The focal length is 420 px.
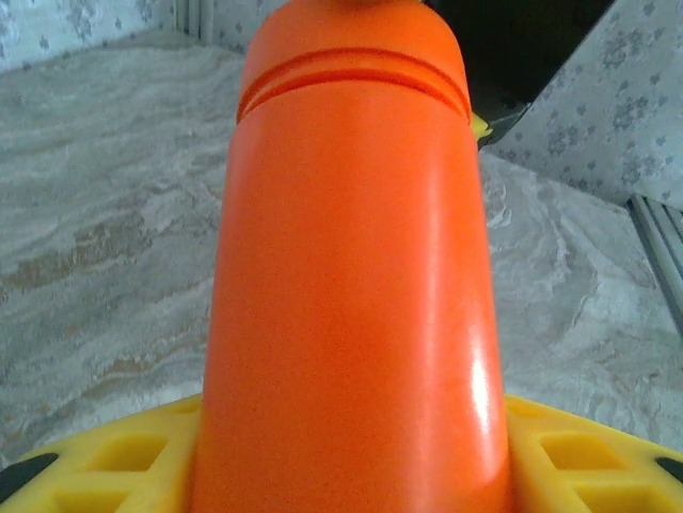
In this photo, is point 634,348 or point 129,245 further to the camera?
point 634,348

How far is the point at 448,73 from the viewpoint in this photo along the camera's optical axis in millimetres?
76

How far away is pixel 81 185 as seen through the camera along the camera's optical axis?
33.0cm

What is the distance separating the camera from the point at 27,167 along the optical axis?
32.8 cm

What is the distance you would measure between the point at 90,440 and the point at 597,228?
568 mm

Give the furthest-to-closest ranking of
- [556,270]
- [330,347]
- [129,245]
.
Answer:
1. [556,270]
2. [129,245]
3. [330,347]

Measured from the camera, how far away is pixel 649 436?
0.981 ft

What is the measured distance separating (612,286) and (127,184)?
46.9 cm

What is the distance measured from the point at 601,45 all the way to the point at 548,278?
0.344m

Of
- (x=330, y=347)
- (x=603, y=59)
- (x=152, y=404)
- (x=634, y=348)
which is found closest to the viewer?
(x=330, y=347)

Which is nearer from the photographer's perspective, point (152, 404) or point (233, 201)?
point (233, 201)

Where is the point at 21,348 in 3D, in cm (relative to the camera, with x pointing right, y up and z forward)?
(-17.8, -5.0, 22.7)

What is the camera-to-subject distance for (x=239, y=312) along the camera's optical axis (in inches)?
2.42

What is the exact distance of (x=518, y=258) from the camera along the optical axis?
16.47 inches

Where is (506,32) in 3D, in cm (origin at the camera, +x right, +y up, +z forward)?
(5.5, 7.7, 14.2)

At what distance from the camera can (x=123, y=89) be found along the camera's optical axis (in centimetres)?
45.1

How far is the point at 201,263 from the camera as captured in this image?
0.305 m

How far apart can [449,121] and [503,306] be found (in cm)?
31.5

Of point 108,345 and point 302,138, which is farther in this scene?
point 108,345

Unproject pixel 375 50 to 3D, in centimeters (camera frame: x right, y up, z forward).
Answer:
(0.5, 3.5, 7.0)

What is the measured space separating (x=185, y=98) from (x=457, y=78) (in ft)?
1.530

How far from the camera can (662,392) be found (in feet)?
1.098

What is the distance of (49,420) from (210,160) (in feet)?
0.853
